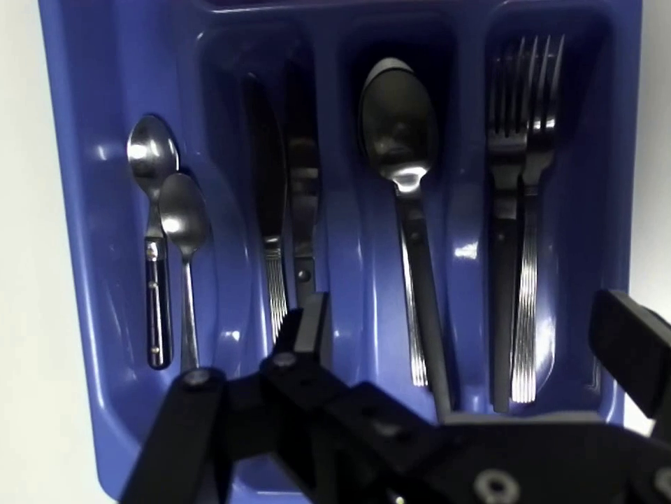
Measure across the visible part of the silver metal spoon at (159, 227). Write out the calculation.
Physical size ≈ 14.2 cm
Endpoints: (148, 114), (172, 351)
Apparent size = √((172 − 148)² + (351 − 114)²) = 238 px
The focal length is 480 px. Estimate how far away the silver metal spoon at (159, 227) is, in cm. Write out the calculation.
Depth = focal length × physical size ÷ apparent size = 480 × 14.2 ÷ 238 = 28.6 cm
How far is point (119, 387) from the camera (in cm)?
27.1
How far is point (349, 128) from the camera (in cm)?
25.5
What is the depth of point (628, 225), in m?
0.23
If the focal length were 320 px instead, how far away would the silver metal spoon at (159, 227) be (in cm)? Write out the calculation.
Depth = focal length × physical size ÷ apparent size = 320 × 14.2 ÷ 238 = 19.1 cm
